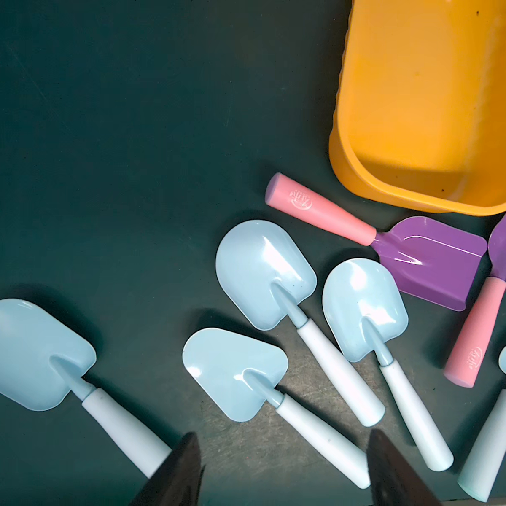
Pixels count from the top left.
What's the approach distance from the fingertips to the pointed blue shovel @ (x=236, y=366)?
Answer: ~121 mm
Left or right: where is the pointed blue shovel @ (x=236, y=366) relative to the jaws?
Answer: Left
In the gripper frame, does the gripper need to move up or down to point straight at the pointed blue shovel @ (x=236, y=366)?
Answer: Down
